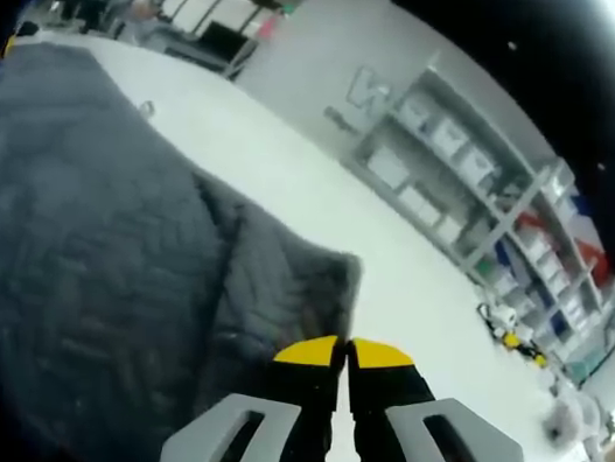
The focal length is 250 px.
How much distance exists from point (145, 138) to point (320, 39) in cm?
288.4

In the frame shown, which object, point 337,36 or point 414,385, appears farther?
point 337,36

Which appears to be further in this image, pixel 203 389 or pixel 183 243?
pixel 183 243

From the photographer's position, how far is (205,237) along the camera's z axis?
0.182 meters

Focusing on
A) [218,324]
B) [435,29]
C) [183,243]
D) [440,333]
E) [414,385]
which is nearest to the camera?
[414,385]

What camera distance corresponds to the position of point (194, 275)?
0.150 meters

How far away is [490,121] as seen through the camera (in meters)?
1.534

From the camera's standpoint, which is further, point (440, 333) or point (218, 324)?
point (440, 333)

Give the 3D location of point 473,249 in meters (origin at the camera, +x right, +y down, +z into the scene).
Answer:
(1.894, 0.225, 2.399)

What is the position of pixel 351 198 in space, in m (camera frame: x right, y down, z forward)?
(0.113, -0.082, 0.625)

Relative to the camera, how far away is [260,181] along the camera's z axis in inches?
13.42

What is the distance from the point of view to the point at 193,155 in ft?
0.877

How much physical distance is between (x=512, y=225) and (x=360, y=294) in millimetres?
2917

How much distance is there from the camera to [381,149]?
7.008 ft

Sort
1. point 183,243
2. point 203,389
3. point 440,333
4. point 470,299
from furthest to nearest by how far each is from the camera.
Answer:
point 470,299, point 440,333, point 183,243, point 203,389

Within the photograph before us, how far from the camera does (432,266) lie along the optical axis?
2.123 ft

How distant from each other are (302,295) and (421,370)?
6.29 inches

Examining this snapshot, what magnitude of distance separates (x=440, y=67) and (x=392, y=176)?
146.4 centimetres

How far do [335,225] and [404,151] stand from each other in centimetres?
237.4

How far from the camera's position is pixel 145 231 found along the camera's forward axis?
0.144 meters

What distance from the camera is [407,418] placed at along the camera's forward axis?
0.153ft

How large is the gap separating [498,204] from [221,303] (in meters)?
3.013

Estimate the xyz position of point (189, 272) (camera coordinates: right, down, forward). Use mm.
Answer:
(-78, 27, 149)
